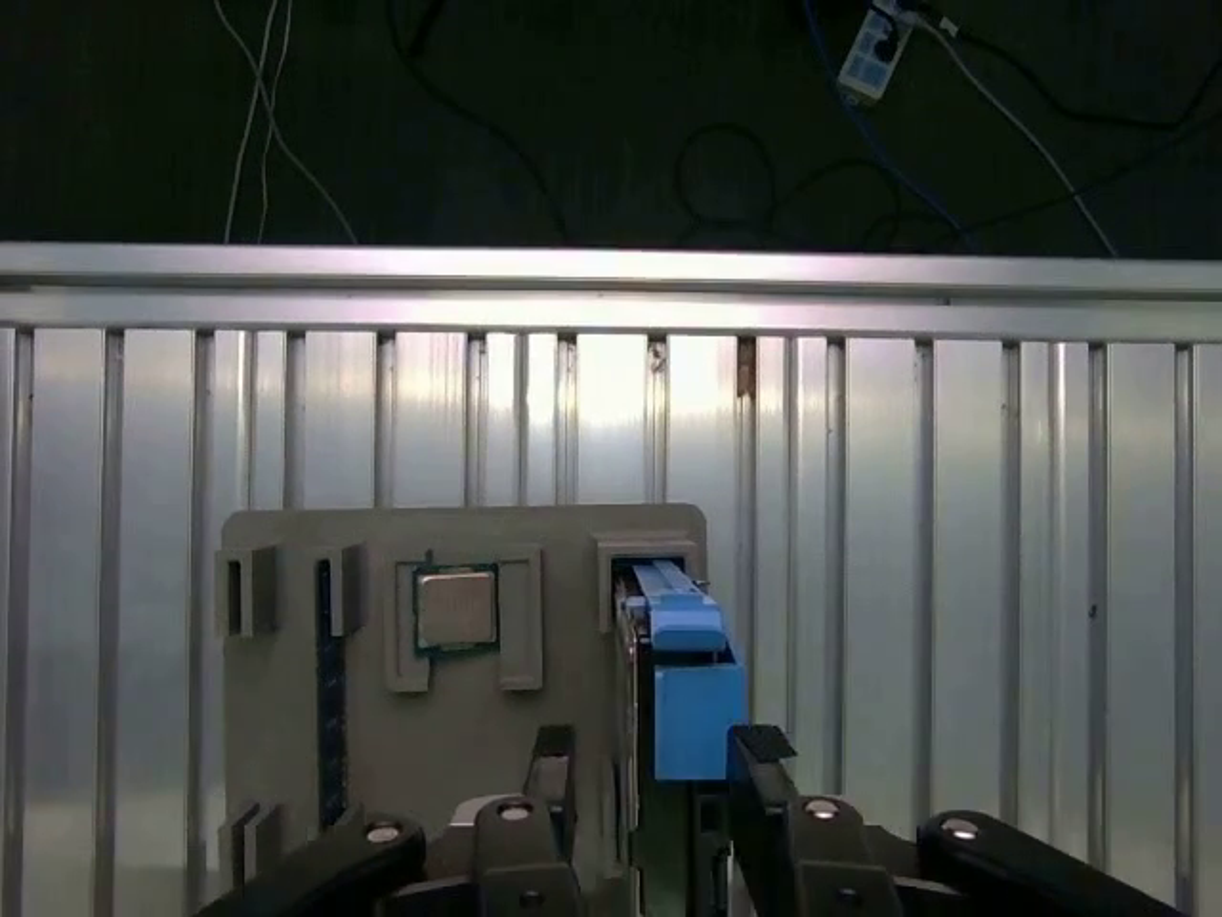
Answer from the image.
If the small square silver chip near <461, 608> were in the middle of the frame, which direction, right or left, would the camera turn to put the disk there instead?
Right
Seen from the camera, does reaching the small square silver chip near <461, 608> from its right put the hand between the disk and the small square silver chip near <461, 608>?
Yes
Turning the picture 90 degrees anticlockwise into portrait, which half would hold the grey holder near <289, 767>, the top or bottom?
Bottom
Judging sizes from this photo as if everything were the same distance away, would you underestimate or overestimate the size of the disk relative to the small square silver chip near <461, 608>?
Overestimate
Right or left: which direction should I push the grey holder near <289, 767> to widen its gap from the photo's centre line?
Left
